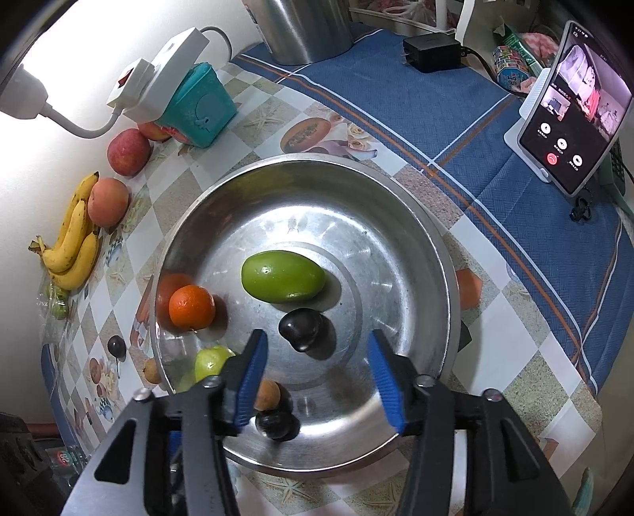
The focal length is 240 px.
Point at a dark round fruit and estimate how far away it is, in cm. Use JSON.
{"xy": [300, 326], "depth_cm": 15.3}
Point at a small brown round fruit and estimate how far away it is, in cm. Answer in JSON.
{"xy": [267, 400], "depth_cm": 15.0}
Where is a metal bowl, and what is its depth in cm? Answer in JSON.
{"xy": [331, 210], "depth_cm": 18.3}
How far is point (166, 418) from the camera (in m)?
0.061
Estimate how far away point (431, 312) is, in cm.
13.8
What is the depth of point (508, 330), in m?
0.135
